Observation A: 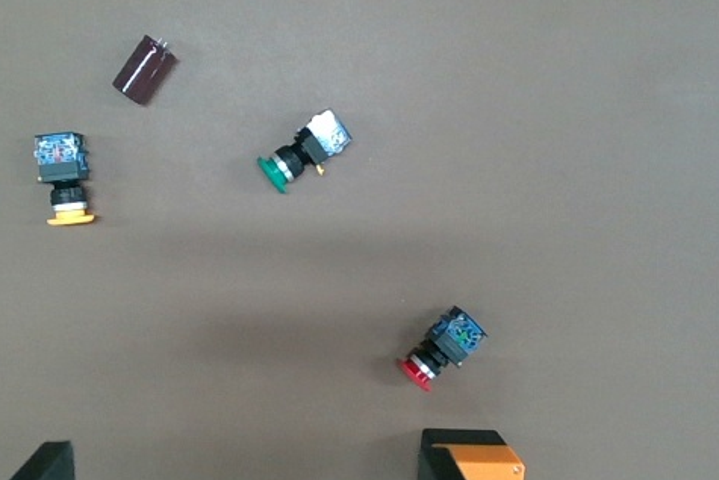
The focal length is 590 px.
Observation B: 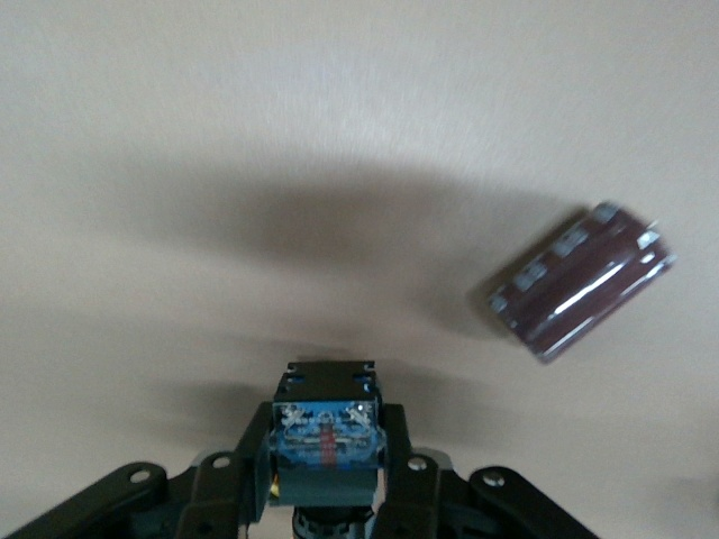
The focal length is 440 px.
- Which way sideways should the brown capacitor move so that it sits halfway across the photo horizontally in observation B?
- left
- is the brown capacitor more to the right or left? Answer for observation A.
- left
